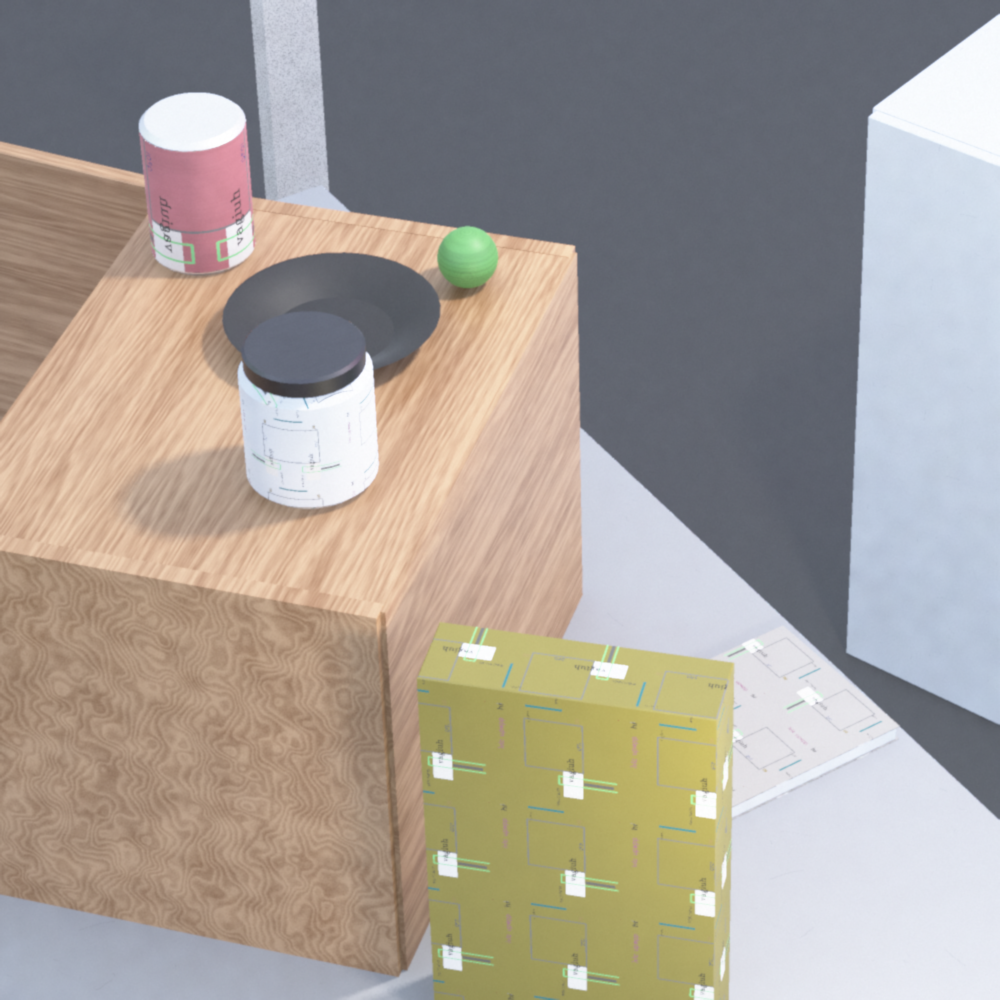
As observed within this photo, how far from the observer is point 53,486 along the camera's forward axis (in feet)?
7.642

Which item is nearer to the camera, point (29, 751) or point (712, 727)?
point (712, 727)

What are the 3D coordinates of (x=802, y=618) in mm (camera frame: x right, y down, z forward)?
(335, 131, 3960)

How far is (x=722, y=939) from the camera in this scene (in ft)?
7.536

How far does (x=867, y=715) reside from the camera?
258.1 centimetres

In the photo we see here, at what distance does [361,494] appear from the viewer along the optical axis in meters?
2.313

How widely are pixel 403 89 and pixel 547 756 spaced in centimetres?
278.4

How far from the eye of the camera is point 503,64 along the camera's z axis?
492.8 cm

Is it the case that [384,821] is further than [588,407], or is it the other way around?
[588,407]

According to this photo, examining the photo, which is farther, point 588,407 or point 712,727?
point 588,407

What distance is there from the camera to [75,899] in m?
2.456

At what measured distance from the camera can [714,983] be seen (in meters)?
2.286

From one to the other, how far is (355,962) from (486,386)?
398mm

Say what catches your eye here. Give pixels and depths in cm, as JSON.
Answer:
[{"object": "jar", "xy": [308, 410], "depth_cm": 224.8}, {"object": "can", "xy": [197, 183], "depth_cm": 246.9}]

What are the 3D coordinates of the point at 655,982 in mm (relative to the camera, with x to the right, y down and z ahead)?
(100, 310, 2294)

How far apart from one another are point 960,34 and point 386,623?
291.7cm

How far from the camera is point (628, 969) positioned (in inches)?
90.26

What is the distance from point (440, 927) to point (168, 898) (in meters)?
0.219
